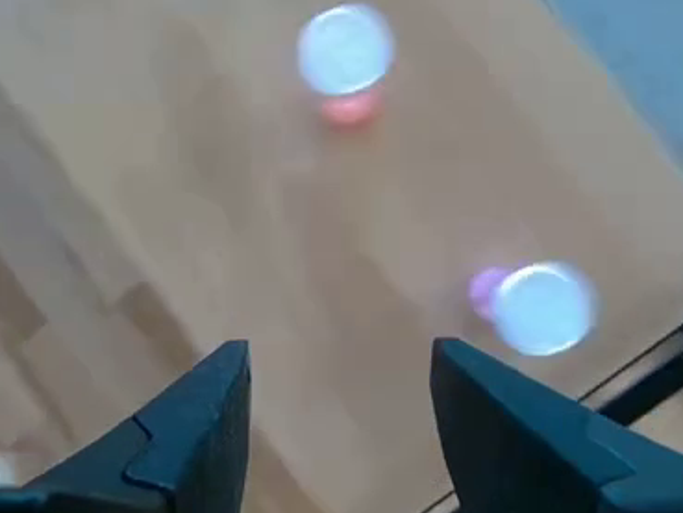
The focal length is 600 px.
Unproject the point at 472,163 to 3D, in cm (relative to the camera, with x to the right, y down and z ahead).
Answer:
(5.2, -3.7, 24.5)

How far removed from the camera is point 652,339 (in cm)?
24.5

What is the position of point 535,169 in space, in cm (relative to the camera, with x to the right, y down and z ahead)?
(7.6, -3.4, 24.5)

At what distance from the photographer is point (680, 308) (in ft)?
0.803

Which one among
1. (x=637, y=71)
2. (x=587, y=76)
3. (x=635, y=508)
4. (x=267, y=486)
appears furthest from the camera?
(x=637, y=71)

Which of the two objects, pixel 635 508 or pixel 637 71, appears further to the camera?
pixel 637 71

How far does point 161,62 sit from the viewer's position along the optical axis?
0.243 metres

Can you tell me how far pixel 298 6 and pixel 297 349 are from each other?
0.458 ft

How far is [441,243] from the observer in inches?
9.66

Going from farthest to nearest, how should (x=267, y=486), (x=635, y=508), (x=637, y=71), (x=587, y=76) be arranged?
(x=637, y=71), (x=267, y=486), (x=587, y=76), (x=635, y=508)

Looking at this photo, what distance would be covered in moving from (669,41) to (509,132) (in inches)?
46.28

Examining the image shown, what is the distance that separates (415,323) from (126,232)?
4.92 inches

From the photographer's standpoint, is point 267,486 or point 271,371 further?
point 267,486

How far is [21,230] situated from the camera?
393 mm

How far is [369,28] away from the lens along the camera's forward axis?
0.596 feet

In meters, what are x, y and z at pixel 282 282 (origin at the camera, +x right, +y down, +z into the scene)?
(-0.025, 0.011, 0.246)

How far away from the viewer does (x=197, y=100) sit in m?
0.244

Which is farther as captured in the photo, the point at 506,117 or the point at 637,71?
the point at 637,71

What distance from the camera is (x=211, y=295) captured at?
24.5 centimetres

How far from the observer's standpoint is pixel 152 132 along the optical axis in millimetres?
244

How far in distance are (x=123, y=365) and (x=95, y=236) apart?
0.090m

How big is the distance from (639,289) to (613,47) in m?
1.126

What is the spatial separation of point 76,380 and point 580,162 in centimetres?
33.5
